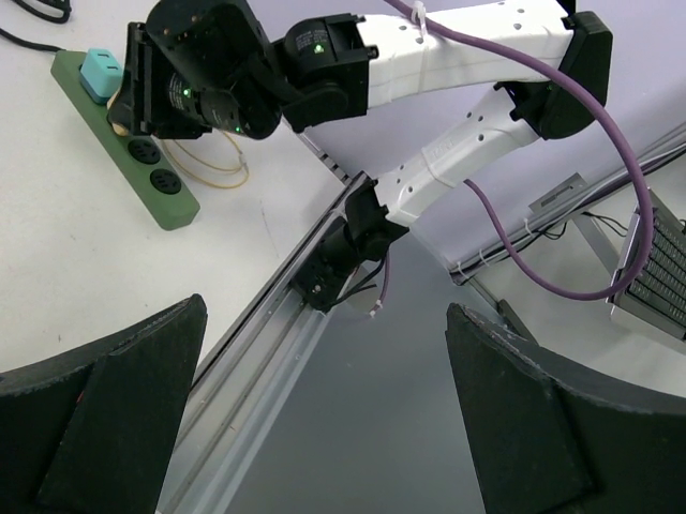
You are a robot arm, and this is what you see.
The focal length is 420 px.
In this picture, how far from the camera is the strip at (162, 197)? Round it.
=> around 49 centimeters
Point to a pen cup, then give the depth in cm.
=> There isn't a pen cup in this view.
